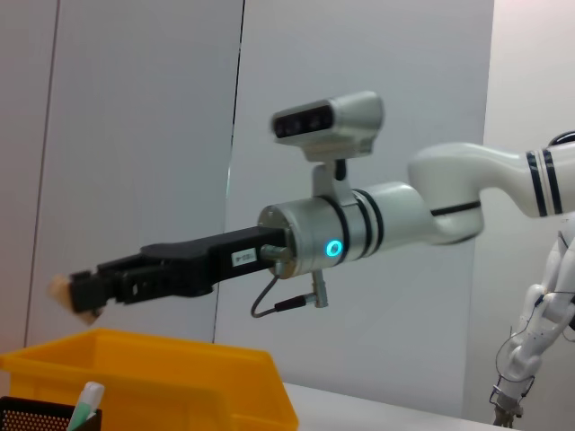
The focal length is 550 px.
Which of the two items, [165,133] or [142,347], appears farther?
[165,133]

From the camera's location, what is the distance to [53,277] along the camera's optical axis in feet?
1.902

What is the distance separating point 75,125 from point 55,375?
0.290 metres

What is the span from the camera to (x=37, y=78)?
54.6 centimetres

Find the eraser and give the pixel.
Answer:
[62,287]

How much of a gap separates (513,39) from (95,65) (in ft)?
6.895

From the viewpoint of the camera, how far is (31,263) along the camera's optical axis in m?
0.553

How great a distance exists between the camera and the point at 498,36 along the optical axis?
7.539 feet

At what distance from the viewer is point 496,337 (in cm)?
231.0

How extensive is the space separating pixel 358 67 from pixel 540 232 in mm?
1699

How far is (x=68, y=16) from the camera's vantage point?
1.904ft

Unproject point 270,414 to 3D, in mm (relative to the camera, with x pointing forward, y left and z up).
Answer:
(513, 10, -183)

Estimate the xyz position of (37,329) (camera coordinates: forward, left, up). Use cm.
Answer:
(56.5, 24.9, -11.5)

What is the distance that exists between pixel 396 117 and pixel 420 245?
0.206 m

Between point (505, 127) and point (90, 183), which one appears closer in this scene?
point (90, 183)

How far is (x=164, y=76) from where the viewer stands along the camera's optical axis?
0.748 meters

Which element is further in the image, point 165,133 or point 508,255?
point 508,255

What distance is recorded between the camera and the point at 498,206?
2.321m
